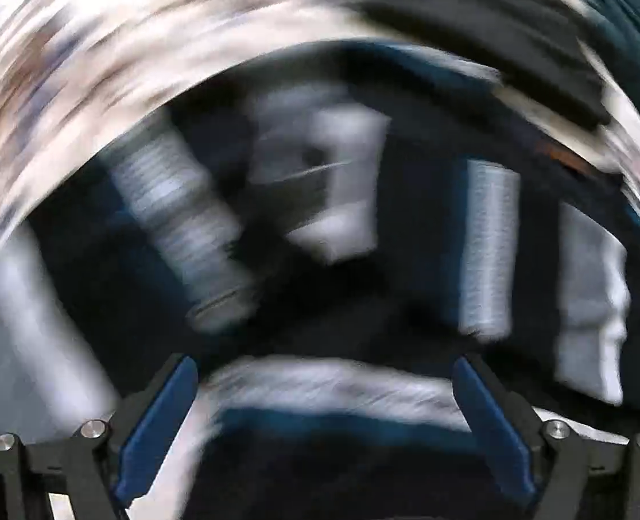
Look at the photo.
Operator: Guess how far the spot at (470, 160) is from the lens.
Robot: 0.233 metres
Operator: I need the actual distance from the spot at (321, 230) to the spot at (78, 143), not the on-screen one.
Robot: 0.191 metres
Operator: Does the spot at (321, 230) sit beyond the 0.097 metres mark from the camera?
Robot: yep
